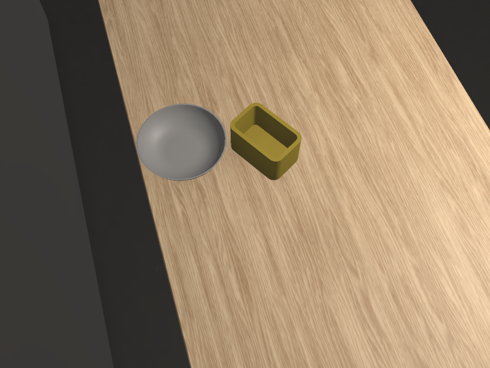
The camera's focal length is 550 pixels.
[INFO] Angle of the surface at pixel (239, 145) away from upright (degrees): 0
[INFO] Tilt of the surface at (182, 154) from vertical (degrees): 90
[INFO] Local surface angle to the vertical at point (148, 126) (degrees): 32
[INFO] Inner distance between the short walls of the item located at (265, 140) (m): 0.109
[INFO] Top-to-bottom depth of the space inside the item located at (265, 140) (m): 0.064
